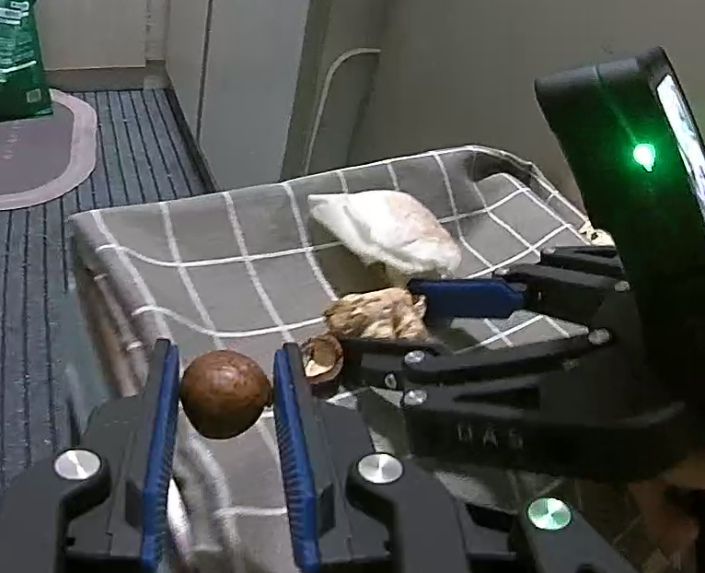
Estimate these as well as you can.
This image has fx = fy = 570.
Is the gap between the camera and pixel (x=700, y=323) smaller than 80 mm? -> nope
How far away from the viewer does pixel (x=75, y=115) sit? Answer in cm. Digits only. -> 120.6
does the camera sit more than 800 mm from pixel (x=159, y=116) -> yep
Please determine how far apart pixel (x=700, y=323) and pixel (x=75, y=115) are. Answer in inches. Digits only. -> 54.5
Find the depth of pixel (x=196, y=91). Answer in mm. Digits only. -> 1081
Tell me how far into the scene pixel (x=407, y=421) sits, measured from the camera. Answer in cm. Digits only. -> 16.6
